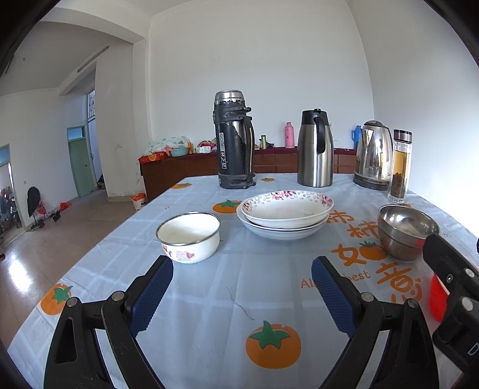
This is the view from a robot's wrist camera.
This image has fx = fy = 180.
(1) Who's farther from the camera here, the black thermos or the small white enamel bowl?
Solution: the black thermos
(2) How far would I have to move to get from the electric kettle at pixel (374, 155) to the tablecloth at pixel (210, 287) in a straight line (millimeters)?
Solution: ~646 mm
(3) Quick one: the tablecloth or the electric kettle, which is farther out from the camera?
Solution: the electric kettle
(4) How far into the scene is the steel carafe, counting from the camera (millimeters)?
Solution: ~528 mm
